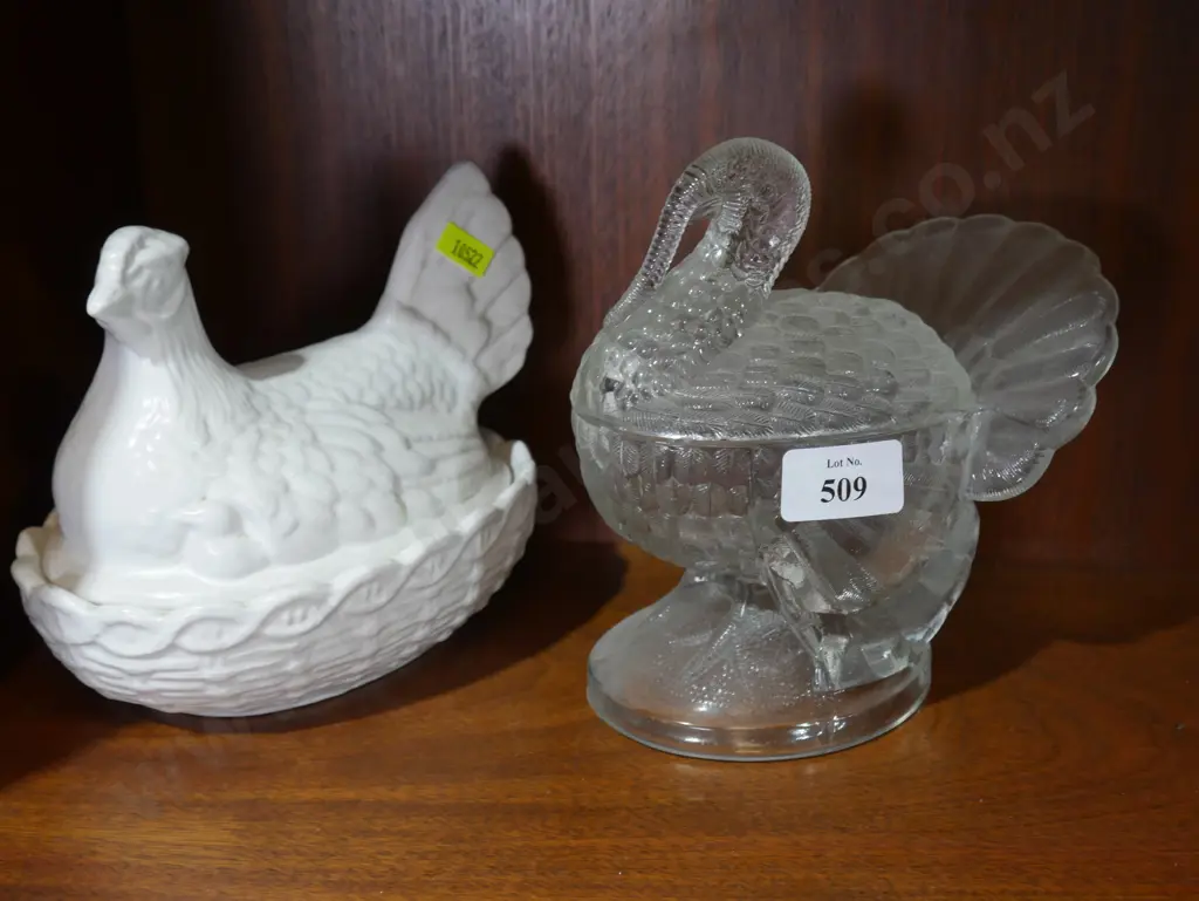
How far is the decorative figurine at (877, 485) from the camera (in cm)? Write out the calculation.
Edges: (973, 216), (689, 757)
Physical size ≈ 19.8 cm
Apparent size = √((973 − 689)² + (757 − 216)²) = 611 px
Focal length ≈ 1590 px
Depth = focal length × physical size / apparent size = 1590 × 19.8 / 611 = 51.5 cm
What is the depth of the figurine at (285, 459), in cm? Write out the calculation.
Edges: (177, 234), (177, 714)
Physical size ≈ 16.3 cm
Apparent size = 714 − 234 = 480 px
Depth = focal length × physical size / apparent size = 1590 × 16.3 / 480 = 54.0 cm
